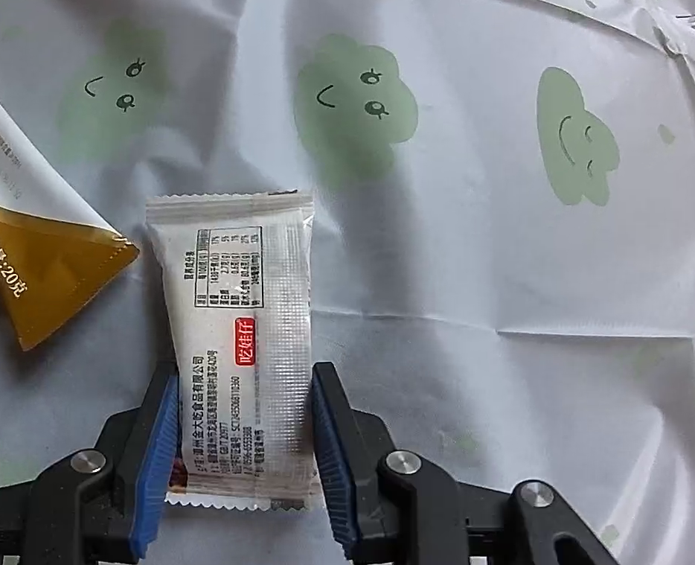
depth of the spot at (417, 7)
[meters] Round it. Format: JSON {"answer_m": 0.18}
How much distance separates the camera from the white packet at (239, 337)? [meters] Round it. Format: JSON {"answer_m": 0.12}
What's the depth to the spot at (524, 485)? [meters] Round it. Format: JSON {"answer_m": 0.08}
